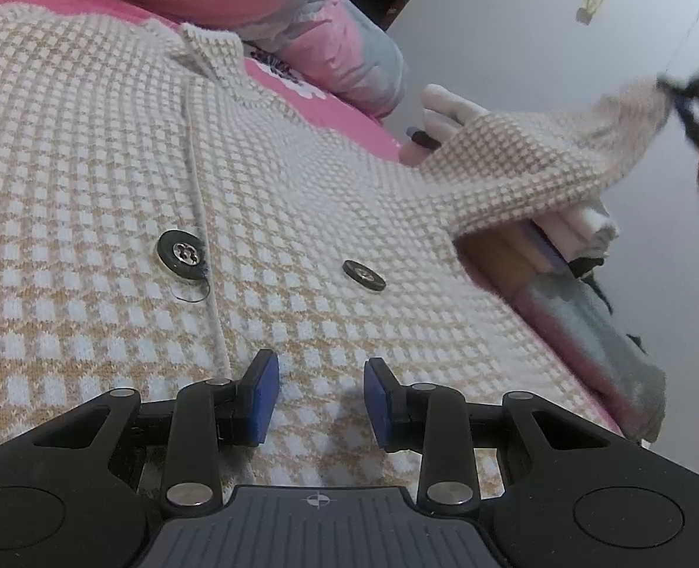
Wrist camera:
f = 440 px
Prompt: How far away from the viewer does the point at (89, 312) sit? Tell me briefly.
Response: Measured from the camera, the point at (89, 312) is 12.4 cm away.

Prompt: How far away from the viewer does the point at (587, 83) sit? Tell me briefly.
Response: Measured from the camera, the point at (587, 83) is 130.8 cm away.

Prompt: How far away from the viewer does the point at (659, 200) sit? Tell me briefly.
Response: Measured from the camera, the point at (659, 200) is 116.3 cm away.

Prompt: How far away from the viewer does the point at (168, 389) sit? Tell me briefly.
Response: Measured from the camera, the point at (168, 389) is 12.4 cm away.

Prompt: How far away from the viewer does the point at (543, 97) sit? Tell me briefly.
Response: Measured from the camera, the point at (543, 97) is 142.1 cm away.

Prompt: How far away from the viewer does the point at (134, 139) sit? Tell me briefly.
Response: Measured from the camera, the point at (134, 139) is 22.9 cm away.

